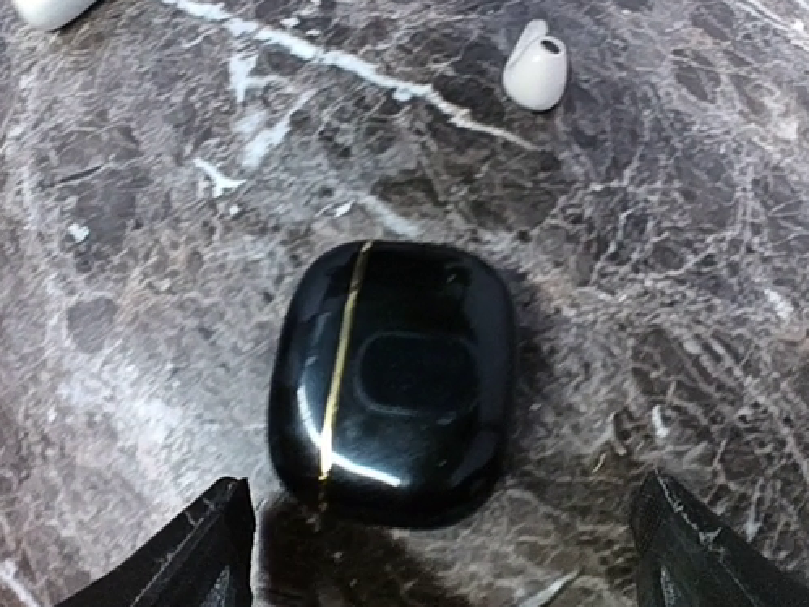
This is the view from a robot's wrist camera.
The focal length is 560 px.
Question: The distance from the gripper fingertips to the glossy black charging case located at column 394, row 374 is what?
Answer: About 3.0 cm

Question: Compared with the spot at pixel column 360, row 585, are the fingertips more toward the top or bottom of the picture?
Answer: Top

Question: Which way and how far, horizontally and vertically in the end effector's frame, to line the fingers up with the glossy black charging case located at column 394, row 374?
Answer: 0.8 cm left, 2.8 cm up

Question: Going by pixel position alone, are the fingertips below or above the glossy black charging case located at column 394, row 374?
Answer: Below

